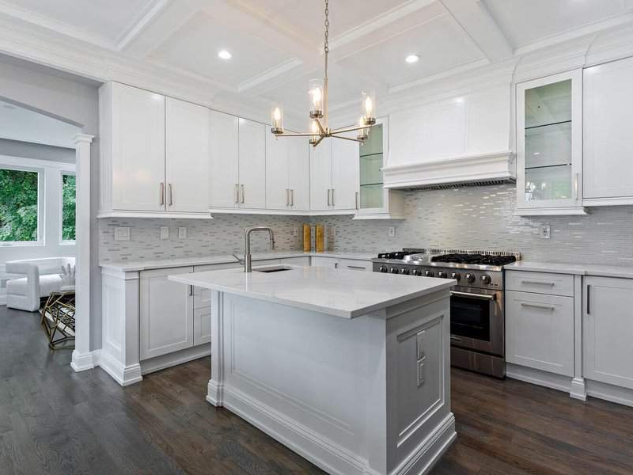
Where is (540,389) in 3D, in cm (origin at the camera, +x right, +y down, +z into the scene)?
(174, 118, 271)

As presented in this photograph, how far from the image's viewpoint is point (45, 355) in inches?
144

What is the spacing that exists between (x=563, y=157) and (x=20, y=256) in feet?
26.4

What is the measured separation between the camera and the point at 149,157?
337 centimetres

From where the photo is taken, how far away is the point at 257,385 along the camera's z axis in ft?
7.58

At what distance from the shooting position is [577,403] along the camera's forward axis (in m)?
2.50

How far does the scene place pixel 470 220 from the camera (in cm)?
364

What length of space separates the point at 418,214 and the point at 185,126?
8.73 ft

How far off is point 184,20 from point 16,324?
461 cm

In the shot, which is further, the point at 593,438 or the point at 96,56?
the point at 96,56

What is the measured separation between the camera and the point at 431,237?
3965 mm

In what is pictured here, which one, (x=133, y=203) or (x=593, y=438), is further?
(x=133, y=203)

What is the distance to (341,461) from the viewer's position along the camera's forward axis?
71.1 inches

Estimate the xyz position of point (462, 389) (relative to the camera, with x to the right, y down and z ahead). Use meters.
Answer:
(1.13, 1.18, 2.73)

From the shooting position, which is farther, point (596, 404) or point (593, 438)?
point (596, 404)

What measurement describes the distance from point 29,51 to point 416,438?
3716 mm

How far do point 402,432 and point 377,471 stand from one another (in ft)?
0.66

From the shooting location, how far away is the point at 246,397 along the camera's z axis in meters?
2.37

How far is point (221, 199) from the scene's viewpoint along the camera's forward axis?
400 centimetres

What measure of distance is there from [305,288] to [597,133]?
2.63 m

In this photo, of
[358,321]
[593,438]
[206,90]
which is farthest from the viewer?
[206,90]

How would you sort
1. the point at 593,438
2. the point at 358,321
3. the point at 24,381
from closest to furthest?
the point at 358,321
the point at 593,438
the point at 24,381

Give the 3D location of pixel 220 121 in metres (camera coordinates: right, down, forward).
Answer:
(-1.05, -1.28, 3.99)
